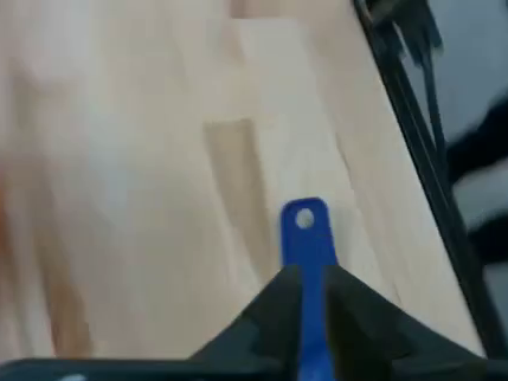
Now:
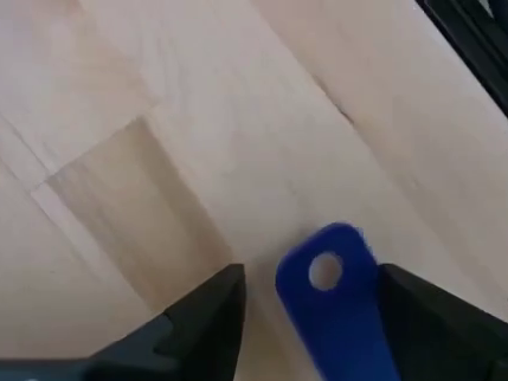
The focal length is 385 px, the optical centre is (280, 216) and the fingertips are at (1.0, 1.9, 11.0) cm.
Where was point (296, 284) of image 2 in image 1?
[289, 220]
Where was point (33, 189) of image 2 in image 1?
[195, 126]
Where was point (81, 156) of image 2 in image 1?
[220, 123]
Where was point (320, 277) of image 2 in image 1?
[301, 222]
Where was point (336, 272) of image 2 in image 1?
[310, 222]
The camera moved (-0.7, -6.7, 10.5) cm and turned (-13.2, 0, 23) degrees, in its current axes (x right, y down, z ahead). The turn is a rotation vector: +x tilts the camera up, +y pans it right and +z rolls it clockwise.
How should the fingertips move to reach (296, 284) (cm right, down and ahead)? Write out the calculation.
Same point in image 1: (289, 220)
Lens distortion: small
Corrected for the turn = (289, 220) rotated by (13.2, 0, -23) degrees = (272, 128)
Shift in y = 128 - 284 = -156 px
Pixels from centre = 128 - 216 = -88 px
Depth = (focal length * move down - pixels from centre * move ahead) / shift = (385 * (-6.7) - (-88) * 10.5) / (-156) = (-2579.5 - (-924)) / (-156) = -1655.5 / (-156) = 10.6 cm
Right of the camera = (x - centre x) * depth / focal length = (296 - 280) * 10.6 / 385 = 0.4 cm
Down from the camera = (y - centre y) * depth / focal length = (284 - 216) * 10.6 / 385 = 1.9 cm
Offset = (right, down, depth) - fingertips = (0.4, 1.9, 10.6) - (1.0, 1.9, 11.0) = (-0.6, 0.0, -0.4) cm
Is that point where the fingertips would close? yes
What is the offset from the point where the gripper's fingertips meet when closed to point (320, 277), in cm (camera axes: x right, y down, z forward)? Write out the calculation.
Same point in image 1: (301, 222)
Lens distortion: small
Corrected for the turn = (301, 222) rotated by (13.2, 0, -23) degrees = (284, 125)
Shift in y = 125 - 277 = -152 px
Pixels from centre = 125 - 216 = -91 px
Depth = (focal length * move down - pixels from centre * move ahead) / shift = (385 * (-6.7) - (-91) * 10.5) / (-152) = (-2579.5 - (-955.5)) / (-152) = -1624 / (-152) = 10.7 cm
Right of the camera = (x - centre x) * depth / focal length = (320 - 280) * 10.7 / 385 = 1.1 cm
Down from the camera = (y - centre y) * depth / focal length = (277 - 216) * 10.7 / 385 = 1.7 cm
Offset = (right, down, depth) - fingertips = (1.1, 1.7, 10.7) - (1.0, 1.9, 11.0) = (0.1, -0.2, -0.3) cm
Is that point where the fingertips would close? yes
